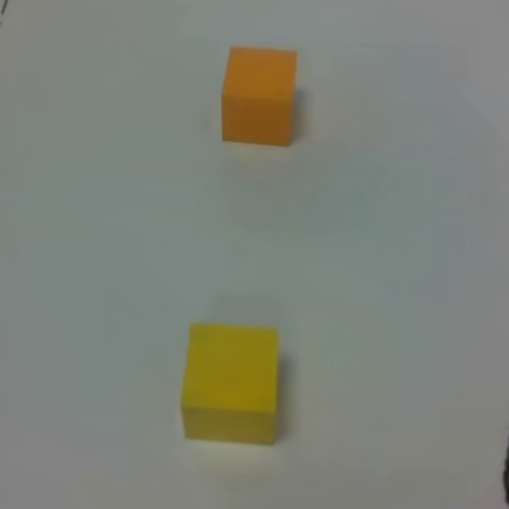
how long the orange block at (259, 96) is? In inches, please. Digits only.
1.8
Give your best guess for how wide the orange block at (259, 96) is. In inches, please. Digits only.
1.3
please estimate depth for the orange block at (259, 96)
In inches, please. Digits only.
14.6
